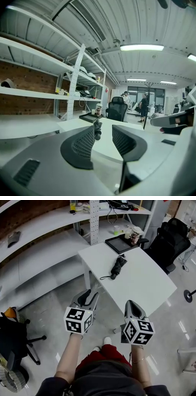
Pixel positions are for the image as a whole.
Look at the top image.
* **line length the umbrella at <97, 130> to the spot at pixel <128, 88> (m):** 5.24
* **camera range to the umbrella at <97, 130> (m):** 0.40
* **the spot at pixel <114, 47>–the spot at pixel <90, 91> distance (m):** 1.74
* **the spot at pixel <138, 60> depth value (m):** 1.88
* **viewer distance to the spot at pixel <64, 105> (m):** 1.40
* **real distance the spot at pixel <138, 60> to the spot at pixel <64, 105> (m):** 3.19
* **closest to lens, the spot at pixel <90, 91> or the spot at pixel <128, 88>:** spot at pixel <90, 91>
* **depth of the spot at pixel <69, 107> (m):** 0.82
